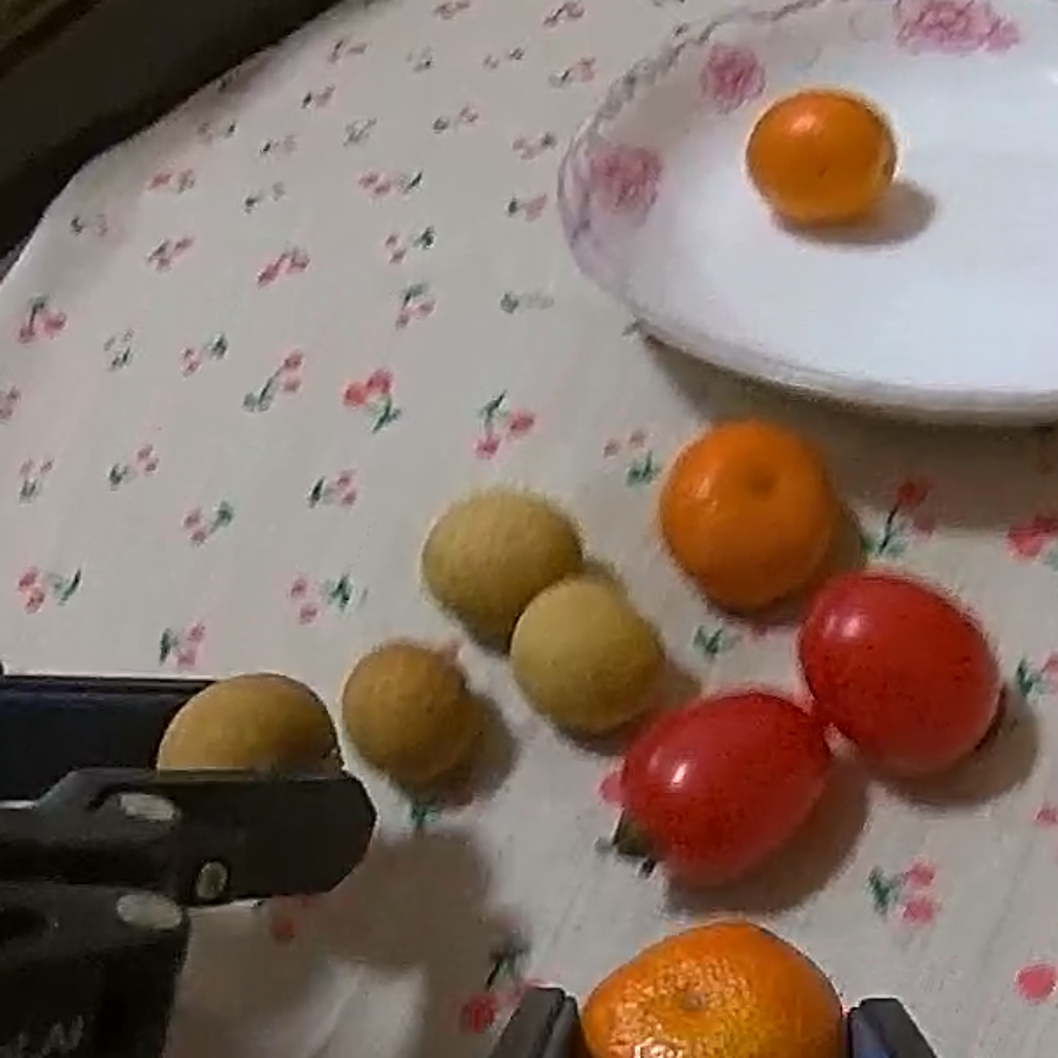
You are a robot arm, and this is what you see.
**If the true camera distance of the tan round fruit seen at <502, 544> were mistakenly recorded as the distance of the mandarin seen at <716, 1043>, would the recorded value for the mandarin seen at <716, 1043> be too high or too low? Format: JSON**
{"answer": "too high"}

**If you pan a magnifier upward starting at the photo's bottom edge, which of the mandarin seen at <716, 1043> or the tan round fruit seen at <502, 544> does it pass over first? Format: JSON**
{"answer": "the mandarin"}

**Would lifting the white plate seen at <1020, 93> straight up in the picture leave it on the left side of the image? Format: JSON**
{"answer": "no"}

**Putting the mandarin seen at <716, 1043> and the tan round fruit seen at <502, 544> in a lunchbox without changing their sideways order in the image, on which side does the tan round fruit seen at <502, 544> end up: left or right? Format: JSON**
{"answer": "left"}

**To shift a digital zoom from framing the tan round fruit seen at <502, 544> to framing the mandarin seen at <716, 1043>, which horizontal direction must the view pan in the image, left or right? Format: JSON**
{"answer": "right"}

